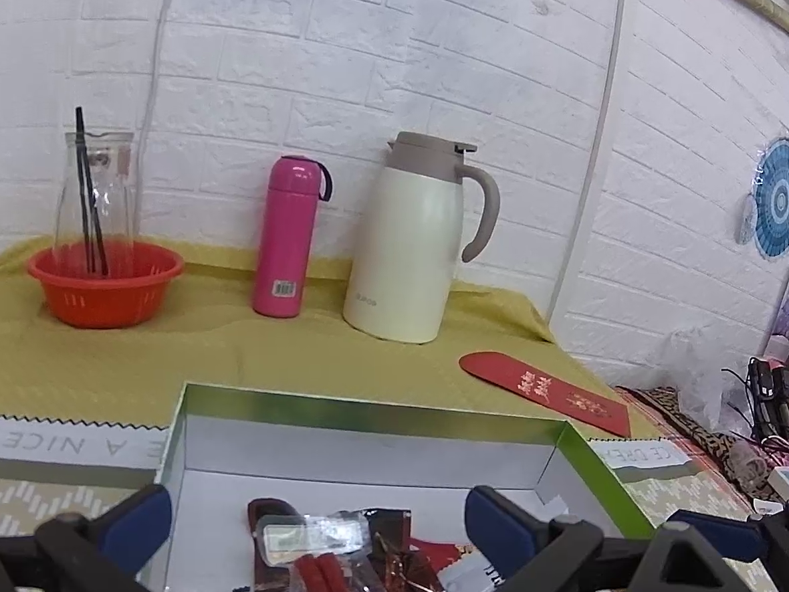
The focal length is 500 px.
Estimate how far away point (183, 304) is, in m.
0.599
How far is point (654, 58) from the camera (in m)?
0.604
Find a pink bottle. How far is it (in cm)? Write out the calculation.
Location: (288, 240)
Opposite edges: (276, 317), (305, 157)
Apparent size = sqrt((305 - 276)^2 + (317 - 157)^2) = 163 px
Real size: about 20.3 cm
Depth = focal length * real size / apparent size = 500 * 20.3 / 163 = 62.3 cm
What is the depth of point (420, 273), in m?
0.595
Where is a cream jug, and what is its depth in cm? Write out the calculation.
Location: (412, 247)
Opposite edges: (362, 219), (475, 258)
Apparent size = sqrt((475 - 362)^2 + (258 - 219)^2) = 120 px
Real size: about 14.9 cm
Depth = focal length * real size / apparent size = 500 * 14.9 / 120 = 62.1 cm
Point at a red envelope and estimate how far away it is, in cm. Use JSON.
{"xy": [545, 394], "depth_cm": 55.8}
